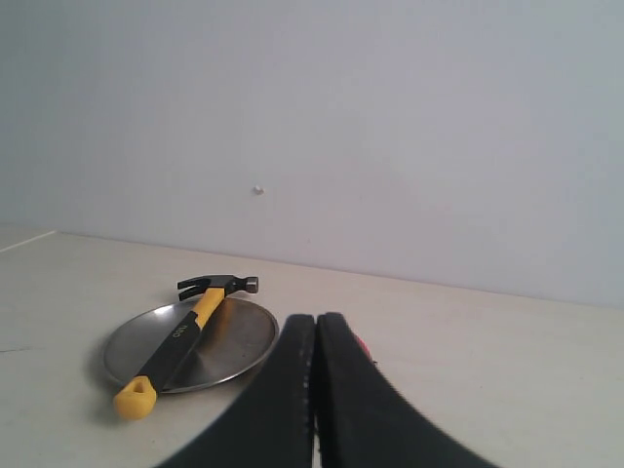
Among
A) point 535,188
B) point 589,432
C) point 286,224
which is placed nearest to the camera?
point 589,432

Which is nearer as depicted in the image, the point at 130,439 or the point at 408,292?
the point at 130,439

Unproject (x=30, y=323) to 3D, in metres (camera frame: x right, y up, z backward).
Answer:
(-0.381, -0.148, -0.662)

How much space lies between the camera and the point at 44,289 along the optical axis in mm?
770

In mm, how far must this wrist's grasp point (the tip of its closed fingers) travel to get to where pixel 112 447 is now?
400

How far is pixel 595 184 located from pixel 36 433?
67.8 centimetres

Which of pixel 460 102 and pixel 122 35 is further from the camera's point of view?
pixel 122 35

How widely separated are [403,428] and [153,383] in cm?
44.1

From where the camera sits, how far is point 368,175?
73.1 centimetres

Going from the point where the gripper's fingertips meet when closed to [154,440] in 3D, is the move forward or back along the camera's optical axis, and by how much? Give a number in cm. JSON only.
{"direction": "forward", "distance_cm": 31.9}

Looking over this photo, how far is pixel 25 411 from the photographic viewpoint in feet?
1.594

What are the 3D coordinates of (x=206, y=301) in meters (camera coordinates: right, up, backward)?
(-0.135, -0.113, -0.623)

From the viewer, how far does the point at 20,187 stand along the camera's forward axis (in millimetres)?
1076

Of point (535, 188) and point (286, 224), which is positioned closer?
point (535, 188)

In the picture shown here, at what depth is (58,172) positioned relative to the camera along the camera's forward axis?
1010mm

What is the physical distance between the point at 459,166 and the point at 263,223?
350 mm

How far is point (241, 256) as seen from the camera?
88.1cm

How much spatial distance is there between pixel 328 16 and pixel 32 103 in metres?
0.657

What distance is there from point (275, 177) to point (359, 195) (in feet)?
0.495

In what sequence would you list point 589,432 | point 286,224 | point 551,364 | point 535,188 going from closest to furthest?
1. point 589,432
2. point 551,364
3. point 535,188
4. point 286,224

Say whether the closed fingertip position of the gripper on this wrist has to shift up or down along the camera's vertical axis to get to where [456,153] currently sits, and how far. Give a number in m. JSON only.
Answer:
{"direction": "up", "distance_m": 0.118}

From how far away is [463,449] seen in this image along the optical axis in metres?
0.065

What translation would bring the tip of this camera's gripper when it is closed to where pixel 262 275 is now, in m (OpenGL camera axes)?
(-0.080, -0.067, -0.675)

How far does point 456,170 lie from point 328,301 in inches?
10.21

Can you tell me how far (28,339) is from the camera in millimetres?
622

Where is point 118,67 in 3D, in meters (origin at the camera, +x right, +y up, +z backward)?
(-0.342, 0.262, -0.864)

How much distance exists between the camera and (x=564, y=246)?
2.117 feet
